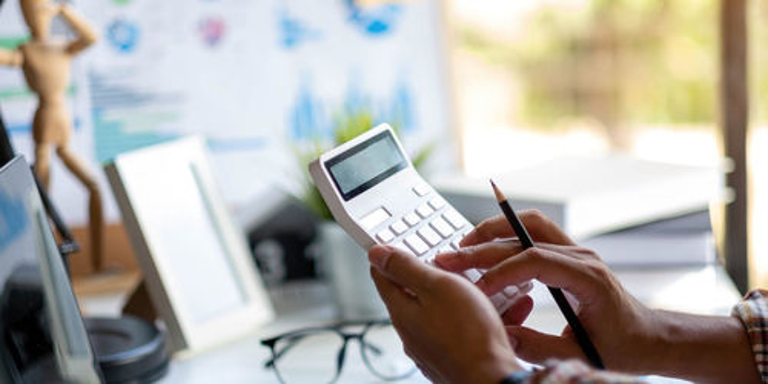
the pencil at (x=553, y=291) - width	7 mm
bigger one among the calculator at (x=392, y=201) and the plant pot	the calculator
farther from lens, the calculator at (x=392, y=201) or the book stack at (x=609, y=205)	the book stack
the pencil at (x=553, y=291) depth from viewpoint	950 mm
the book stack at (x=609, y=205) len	257 mm
